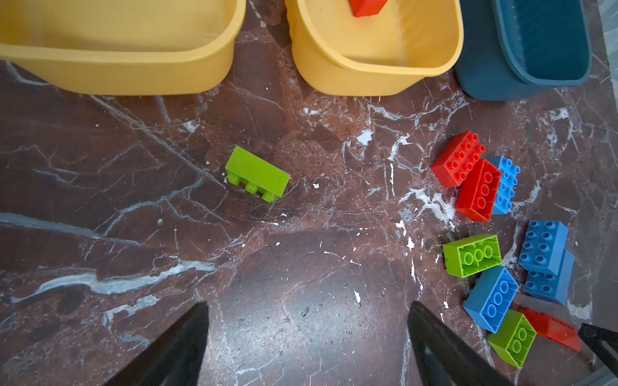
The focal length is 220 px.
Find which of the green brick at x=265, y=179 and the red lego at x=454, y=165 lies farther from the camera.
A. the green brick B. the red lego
B. the red lego
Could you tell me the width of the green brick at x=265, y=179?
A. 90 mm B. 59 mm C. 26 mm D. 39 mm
C. 26 mm
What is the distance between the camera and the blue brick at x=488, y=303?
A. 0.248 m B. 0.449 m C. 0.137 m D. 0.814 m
A. 0.248 m
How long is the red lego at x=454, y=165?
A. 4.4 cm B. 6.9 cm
B. 6.9 cm
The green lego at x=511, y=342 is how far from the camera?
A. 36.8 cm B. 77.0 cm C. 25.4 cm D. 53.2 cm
C. 25.4 cm
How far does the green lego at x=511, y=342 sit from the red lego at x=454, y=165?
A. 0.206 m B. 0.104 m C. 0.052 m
A. 0.206 m
